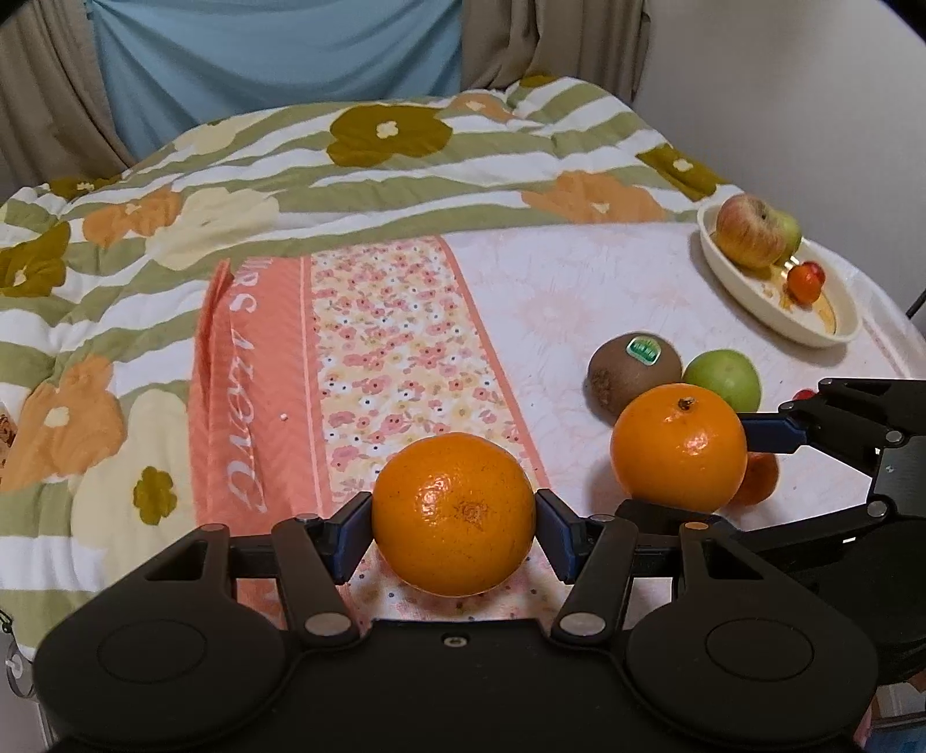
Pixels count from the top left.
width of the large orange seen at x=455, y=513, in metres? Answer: ~0.053 metres
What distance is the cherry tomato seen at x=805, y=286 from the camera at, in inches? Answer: ~11.5 inches
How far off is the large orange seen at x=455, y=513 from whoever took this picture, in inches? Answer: ~5.0 inches
